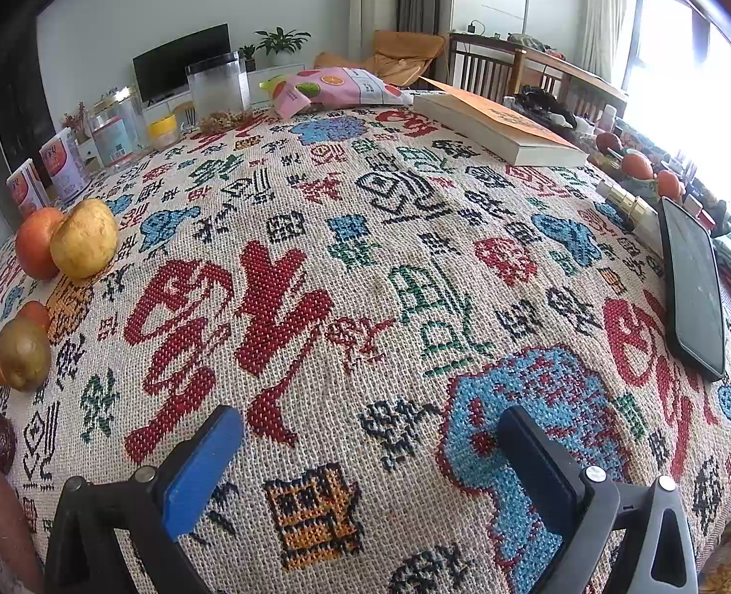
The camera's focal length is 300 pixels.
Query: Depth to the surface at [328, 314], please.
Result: 0.140m.
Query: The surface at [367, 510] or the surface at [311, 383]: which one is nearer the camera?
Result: Looks like the surface at [367, 510].
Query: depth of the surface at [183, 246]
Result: Depth: 0.173m.
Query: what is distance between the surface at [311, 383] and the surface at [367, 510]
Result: 0.055m
